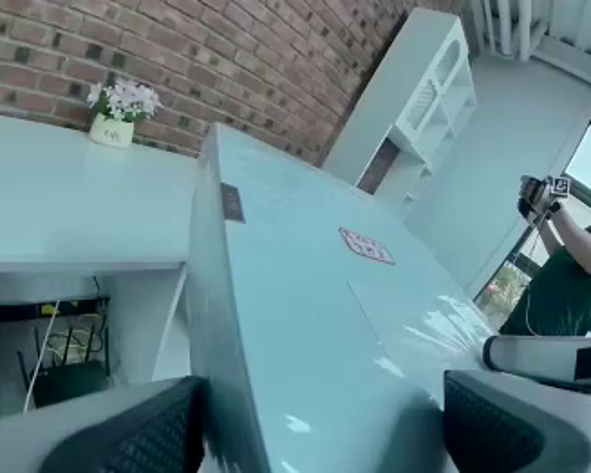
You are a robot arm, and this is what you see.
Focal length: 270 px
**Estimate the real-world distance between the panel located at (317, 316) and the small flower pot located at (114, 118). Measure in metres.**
0.805

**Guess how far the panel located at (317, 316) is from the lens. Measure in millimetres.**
95

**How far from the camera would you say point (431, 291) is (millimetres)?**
142

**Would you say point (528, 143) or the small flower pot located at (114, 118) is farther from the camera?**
point (528, 143)

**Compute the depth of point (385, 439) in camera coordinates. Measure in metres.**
0.066

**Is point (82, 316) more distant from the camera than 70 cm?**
Yes

